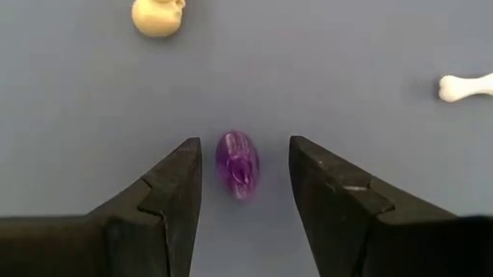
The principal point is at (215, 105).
<question>Where is the cream skull located with respect to the camera? Answer as x, y, z in cm, with axes x right, y down, z forward.</question>
<answer>(-1.7, -3.1, 10.0)</answer>
<question>xyz of the dark purple trinket relative to the camera, in cm, axes x right, y down, z forward.</question>
<answer>(0.8, 2.0, 10.6)</answer>
<question>Determine the 3D coordinates of the white bone in the camera frame, defined as x right, y down, z forward, and express them in cm.</question>
<answer>(9.4, -0.6, 11.2)</answer>
